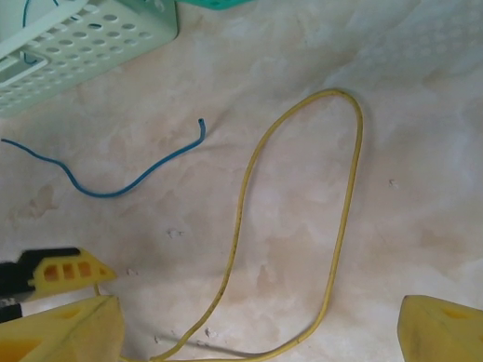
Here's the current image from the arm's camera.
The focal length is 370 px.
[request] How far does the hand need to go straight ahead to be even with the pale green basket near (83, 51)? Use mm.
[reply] The gripper's remaining advance to be level with the pale green basket near (83, 51) is 206 millimetres.
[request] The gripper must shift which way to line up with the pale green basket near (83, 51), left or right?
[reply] To reach the pale green basket near (83, 51), the hand has to go left.
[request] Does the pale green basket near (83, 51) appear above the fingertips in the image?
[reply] Yes.
